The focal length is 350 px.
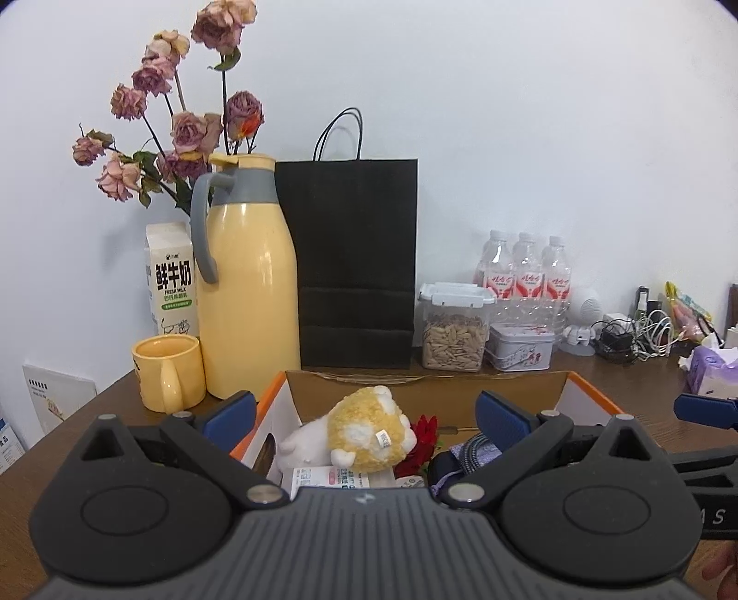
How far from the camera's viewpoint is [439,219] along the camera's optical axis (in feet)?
2.011

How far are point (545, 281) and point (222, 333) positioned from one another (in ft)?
1.818

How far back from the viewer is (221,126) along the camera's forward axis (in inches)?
16.18

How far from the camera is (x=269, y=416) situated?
284 mm

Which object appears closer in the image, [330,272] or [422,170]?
[330,272]

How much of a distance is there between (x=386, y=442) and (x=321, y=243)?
375mm

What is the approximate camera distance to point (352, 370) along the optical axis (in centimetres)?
54.6

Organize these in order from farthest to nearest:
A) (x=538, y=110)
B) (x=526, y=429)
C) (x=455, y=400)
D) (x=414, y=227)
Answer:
(x=538, y=110) > (x=414, y=227) > (x=455, y=400) > (x=526, y=429)

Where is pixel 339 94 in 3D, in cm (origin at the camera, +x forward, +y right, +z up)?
(56.1, -5.2, 40.3)

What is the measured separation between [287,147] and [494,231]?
1.361 feet

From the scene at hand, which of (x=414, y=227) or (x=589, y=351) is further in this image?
(x=589, y=351)

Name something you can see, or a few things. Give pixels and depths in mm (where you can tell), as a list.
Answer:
- yellow thermos jug (245, 285): 388 mm
- milk carton (170, 281): 467 mm
- small white printed carton (329, 478): 228 mm
- seed jar (454, 327): 520 mm
- yellow mug (168, 378): 332 mm
- red fabric flower (422, 439)

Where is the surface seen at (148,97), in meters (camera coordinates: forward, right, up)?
(0.545, -0.487, 0.469)

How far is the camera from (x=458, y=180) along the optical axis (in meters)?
0.595

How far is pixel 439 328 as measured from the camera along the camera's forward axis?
0.525 meters

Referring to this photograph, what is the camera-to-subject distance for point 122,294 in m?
0.654

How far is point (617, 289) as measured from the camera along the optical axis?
63.3cm

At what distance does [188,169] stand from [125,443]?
0.460m
